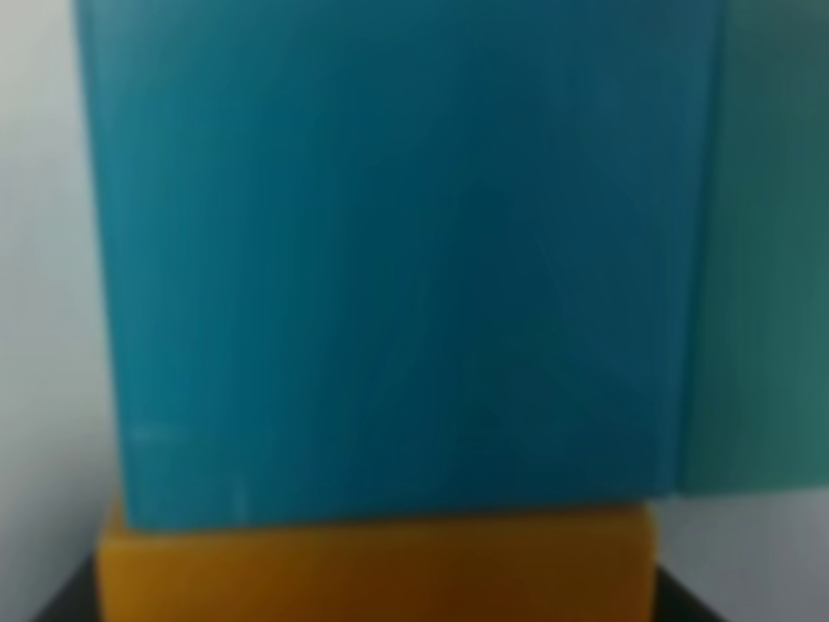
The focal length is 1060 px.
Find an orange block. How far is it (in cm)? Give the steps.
Position in the image: (512, 612)
Edge pixels: (102, 608), (650, 608)
Span in pixels = 650 − 102 = 548 px
True span ≈ 4.5 cm
Depth = focal length × true span / span in pixels = 1060 × 4.5 / 548 = 8.7 cm
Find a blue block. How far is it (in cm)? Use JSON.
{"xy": [397, 166], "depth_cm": 8.1}
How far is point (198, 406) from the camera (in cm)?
8.5
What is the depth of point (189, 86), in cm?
7.7
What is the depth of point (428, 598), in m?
0.09
